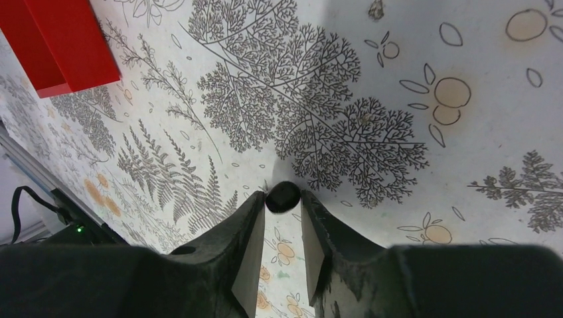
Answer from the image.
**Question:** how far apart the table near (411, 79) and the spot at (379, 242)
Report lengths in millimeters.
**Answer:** About 79 mm

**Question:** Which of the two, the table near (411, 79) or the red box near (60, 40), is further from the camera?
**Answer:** The red box

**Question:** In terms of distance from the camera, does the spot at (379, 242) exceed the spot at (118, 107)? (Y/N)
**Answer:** N

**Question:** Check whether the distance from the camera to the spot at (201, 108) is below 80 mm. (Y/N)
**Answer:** N

